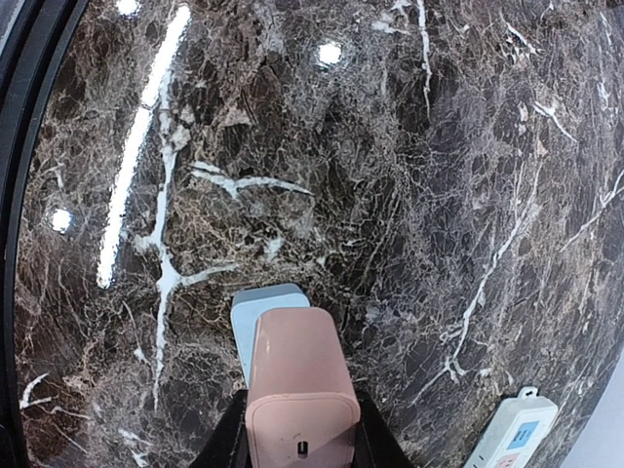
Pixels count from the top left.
Q: Range to the surface at (335, 391)?
A: around 70mm
Q: Which has the larger distance to the camera, the surface at (491, 199) or the surface at (45, 51)?
A: the surface at (491, 199)
Q: Which lies at a shorter distance from the camera: the surface at (574, 286) or the surface at (386, 356)?
A: the surface at (386, 356)
Q: how far away is the surface at (471, 249) from the camera in this shot
A: around 226mm
Q: Depth of the surface at (568, 241) from the viewer?
A: around 249mm
Q: Please give distance of the surface at (491, 199) from the surface at (574, 286).
A: around 161mm
Q: How far do you reckon the surface at (471, 249) is from the surface at (45, 51)?
A: around 329mm
